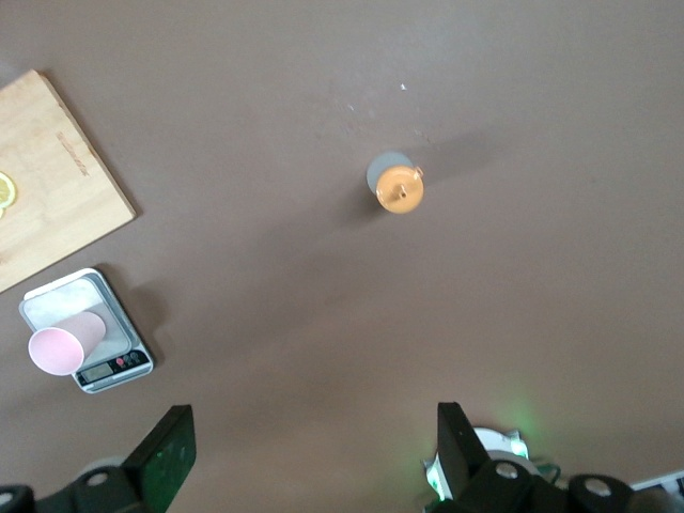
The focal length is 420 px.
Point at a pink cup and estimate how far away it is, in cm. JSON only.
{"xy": [60, 347], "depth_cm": 58.5}
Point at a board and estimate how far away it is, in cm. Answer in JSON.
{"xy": [70, 203], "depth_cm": 63.5}
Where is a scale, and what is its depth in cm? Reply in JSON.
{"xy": [120, 360], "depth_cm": 70.7}
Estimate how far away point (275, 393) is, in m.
0.738
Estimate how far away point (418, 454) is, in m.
0.765
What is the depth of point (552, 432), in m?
0.739
